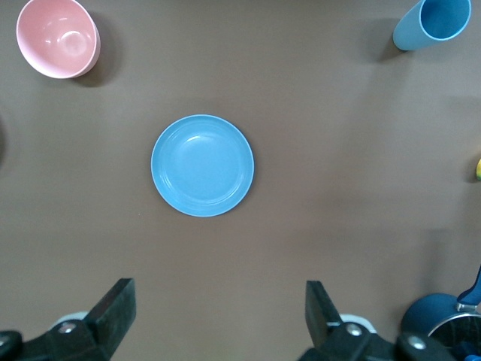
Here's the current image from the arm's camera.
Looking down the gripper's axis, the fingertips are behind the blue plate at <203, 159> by 423 mm.
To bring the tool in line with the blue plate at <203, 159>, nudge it left.
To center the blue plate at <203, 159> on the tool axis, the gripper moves 63 mm to the left and 55 mm up.
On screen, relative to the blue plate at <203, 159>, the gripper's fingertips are lower.
